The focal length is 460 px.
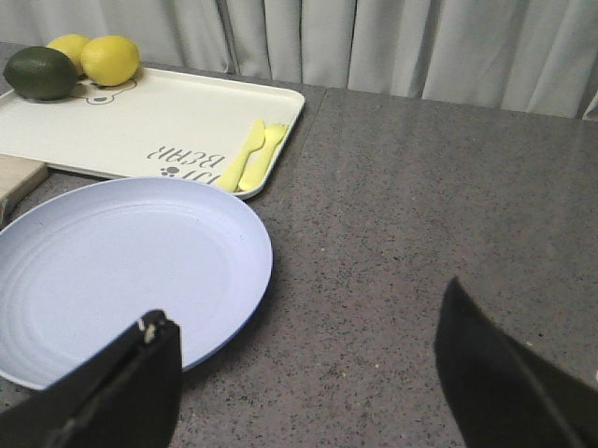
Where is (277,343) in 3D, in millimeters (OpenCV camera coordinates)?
(-14, 97, 344)

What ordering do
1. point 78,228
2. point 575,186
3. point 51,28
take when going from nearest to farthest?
point 78,228, point 575,186, point 51,28

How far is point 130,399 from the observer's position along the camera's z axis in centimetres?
8.8

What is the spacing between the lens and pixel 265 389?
0.31m

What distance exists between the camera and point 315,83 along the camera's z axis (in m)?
0.71

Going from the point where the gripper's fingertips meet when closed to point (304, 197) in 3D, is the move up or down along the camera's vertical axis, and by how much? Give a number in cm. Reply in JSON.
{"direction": "up", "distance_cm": 4.9}

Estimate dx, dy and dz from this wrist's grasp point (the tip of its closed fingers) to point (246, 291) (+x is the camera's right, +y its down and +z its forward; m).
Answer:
(-0.042, 0.030, 0.244)

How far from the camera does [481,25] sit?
0.62 meters

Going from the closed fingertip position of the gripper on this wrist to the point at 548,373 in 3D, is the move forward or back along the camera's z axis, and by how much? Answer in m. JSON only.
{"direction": "back", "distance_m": 0.038}

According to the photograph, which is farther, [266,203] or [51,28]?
[51,28]

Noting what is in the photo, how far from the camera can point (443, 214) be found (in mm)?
476

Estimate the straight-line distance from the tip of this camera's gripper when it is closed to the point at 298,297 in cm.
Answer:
26.6

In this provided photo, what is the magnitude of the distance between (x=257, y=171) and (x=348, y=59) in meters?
0.28

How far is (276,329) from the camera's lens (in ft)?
1.16

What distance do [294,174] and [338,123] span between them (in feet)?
0.46

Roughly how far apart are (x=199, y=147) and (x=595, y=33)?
20.58 inches

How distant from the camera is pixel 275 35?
67.8 cm

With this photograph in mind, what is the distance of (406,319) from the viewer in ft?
1.20

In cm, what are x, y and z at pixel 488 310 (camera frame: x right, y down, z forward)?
(15.7, 7.9, 37.8)

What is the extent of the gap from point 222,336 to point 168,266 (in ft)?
0.34

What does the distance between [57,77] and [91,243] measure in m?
0.30

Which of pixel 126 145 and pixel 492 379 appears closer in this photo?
pixel 492 379

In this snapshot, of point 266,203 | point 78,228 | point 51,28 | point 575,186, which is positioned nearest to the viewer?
point 78,228

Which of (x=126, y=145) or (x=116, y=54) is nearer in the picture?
(x=126, y=145)

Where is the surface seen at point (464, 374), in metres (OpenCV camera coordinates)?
(0.036, 0.034, 0.098)

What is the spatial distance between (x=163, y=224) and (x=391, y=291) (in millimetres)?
217

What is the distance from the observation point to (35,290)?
0.36 metres
